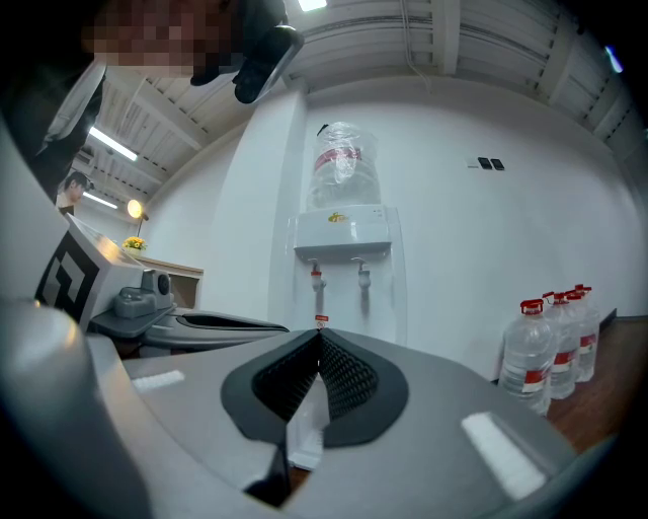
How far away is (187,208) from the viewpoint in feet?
4.814

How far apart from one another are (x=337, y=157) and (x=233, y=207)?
0.673 metres

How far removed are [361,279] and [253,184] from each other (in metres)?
0.814

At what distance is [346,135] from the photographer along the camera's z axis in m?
0.464

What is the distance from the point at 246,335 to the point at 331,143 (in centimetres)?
60.0

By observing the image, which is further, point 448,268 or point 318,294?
point 448,268

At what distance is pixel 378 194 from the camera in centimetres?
47.8

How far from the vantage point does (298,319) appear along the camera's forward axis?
36.0 centimetres

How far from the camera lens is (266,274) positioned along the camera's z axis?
0.631 m

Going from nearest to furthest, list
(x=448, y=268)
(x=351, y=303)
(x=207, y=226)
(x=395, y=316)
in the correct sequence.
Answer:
(x=395, y=316)
(x=351, y=303)
(x=448, y=268)
(x=207, y=226)

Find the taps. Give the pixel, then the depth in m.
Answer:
(316,276), 0.339 m

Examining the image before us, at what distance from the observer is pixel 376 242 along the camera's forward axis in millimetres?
334

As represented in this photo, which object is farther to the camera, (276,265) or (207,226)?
(207,226)

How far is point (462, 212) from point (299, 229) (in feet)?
2.716

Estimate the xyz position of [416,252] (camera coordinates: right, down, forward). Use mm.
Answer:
(440, -9, 655)

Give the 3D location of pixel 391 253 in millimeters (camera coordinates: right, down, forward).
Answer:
(153, -2, 326)

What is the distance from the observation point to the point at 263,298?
1.986 ft

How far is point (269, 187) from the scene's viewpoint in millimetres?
743
